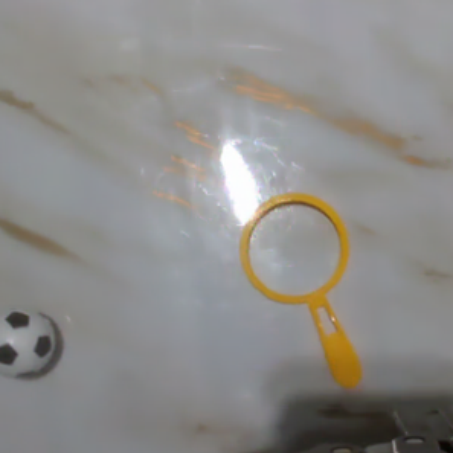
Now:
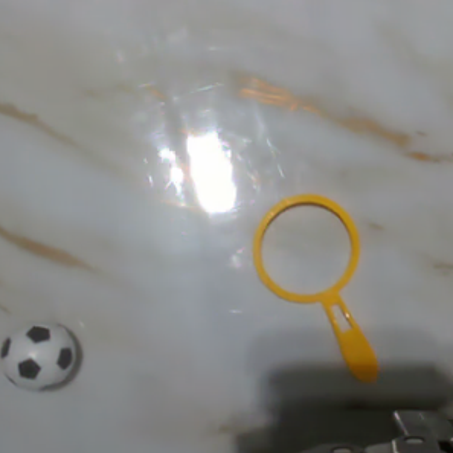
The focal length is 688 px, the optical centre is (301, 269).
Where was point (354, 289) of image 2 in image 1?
[342, 292]
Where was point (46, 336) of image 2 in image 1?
[25, 322]
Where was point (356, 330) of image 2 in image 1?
[341, 334]
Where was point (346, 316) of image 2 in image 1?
[332, 319]
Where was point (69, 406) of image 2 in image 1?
[47, 396]
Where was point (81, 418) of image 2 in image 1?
[58, 409]
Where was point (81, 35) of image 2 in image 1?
[81, 27]
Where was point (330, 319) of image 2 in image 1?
[315, 322]
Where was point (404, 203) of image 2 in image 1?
[397, 208]
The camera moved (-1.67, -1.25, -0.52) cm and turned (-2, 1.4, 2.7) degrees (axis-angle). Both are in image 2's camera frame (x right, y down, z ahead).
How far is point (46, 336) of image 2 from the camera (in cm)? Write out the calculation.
Match in image 1: (25, 322)
Lens distortion: small
Without the rotation = (25, 322) rotated by (2, -1.4, -2.7) degrees = (8, 312)
Parallax in x = 8 - 46 = -38 px
Pixels from centre = 8 - 301 = -293 px
Depth = (focal length * move right - pixels from centre * move ahead) / parallax = (688 * (-1.67) - (-293) * (-0.52)) / (-38) = (-1148.96 - 152.36) / (-38) = -1301.32 / (-38) = 34.2 cm
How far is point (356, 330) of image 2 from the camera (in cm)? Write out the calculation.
Match in image 1: (341, 334)
Lens distortion: small
Without the rotation = (341, 334) rotated by (2, -1.4, -2.7) degrees = (327, 308)
Parallax in x = 327 - 356 = -29 px
Pixels from centre = 327 - 301 = 26 px
Depth = (focal length * move right - pixels from centre * move ahead) / parallax = (688 * (-1.67) - 26 * (-0.52)) / (-29) = (-1148.96 - (-13.52)) / (-29) = -1135.44 / (-29) = 39.2 cm
